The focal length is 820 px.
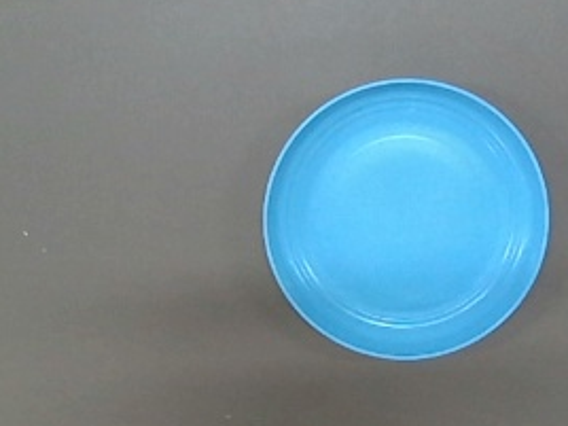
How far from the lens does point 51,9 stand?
593 millimetres

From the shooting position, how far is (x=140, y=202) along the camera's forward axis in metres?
0.607

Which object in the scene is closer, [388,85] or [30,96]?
[388,85]

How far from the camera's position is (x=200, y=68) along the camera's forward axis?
58.9 cm

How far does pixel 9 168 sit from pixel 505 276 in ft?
1.204

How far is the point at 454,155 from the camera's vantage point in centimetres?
57.4

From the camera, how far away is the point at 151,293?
24.28 inches

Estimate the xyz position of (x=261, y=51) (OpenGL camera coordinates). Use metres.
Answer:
(-0.015, 0.114, -0.583)

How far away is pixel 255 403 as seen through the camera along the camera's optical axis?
0.621 meters

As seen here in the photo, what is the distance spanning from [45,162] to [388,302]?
0.269 metres

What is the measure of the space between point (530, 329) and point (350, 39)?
0.814 ft

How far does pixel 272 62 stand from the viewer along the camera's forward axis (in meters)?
0.583

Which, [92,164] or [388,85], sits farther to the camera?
[92,164]

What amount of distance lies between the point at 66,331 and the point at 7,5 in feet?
0.790

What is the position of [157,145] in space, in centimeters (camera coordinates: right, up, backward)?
(-9.0, 4.9, -60.0)

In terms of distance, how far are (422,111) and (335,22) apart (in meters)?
0.087

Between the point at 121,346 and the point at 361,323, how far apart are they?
18.1cm

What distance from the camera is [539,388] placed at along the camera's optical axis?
598mm

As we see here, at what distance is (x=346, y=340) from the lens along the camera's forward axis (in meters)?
0.584

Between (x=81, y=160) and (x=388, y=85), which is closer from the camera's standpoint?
(x=388, y=85)

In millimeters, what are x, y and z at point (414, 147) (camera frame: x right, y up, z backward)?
(92, 46, -577)
